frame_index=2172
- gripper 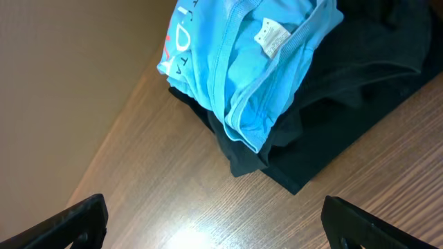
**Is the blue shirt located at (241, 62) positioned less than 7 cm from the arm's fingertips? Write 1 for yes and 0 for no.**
0

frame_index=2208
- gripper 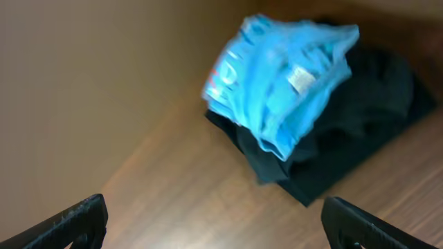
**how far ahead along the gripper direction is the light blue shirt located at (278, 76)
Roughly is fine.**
25 cm

